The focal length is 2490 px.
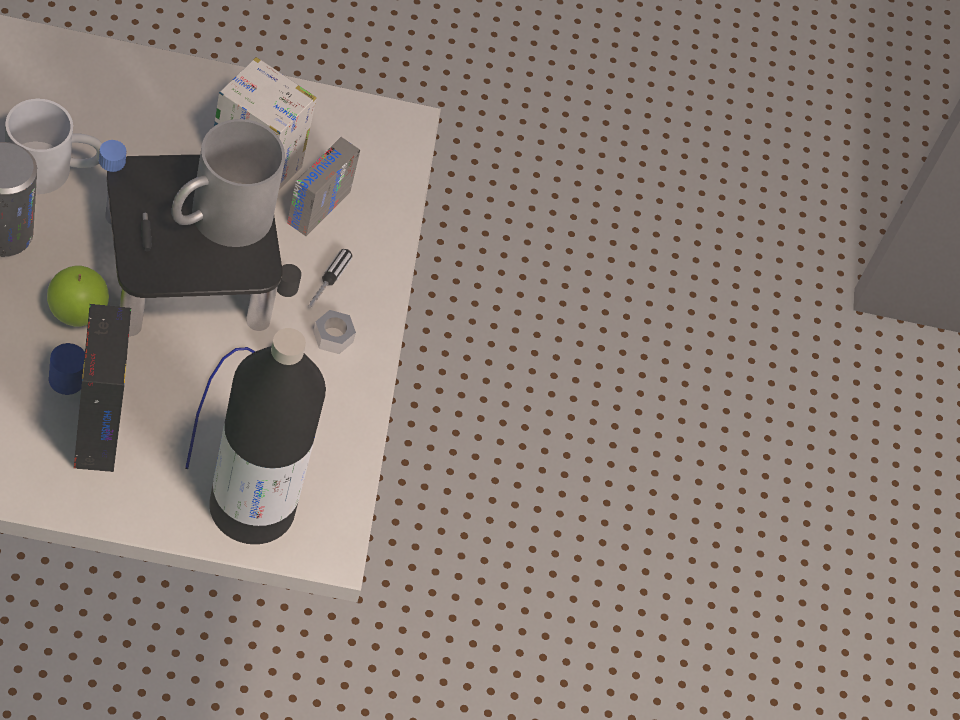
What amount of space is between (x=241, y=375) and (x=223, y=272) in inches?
10.82

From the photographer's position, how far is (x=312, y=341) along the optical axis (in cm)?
264.8

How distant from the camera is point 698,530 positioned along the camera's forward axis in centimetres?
373.2

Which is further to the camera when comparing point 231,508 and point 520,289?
point 520,289

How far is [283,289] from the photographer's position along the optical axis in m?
2.66

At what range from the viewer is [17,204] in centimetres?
255.5

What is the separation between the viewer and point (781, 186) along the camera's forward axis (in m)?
4.12

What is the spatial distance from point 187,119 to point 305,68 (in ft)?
4.29

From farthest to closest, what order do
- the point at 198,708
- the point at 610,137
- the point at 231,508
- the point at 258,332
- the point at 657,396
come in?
the point at 610,137 > the point at 657,396 > the point at 198,708 > the point at 258,332 > the point at 231,508

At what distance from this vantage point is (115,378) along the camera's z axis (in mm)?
2381

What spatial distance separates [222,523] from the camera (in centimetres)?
249.3

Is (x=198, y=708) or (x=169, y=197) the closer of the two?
(x=169, y=197)

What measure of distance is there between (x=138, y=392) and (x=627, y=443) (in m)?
1.35

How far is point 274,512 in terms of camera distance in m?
2.46

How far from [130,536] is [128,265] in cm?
28.2

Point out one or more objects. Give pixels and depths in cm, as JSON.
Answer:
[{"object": "nut", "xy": [330, 340], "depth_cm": 262.8}, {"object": "mug", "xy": [48, 141], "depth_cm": 271.4}]

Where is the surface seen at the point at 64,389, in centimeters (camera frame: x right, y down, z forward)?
(-42.6, 3.0, 254.9)

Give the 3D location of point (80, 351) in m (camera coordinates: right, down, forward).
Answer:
(-0.408, -0.009, 2.540)
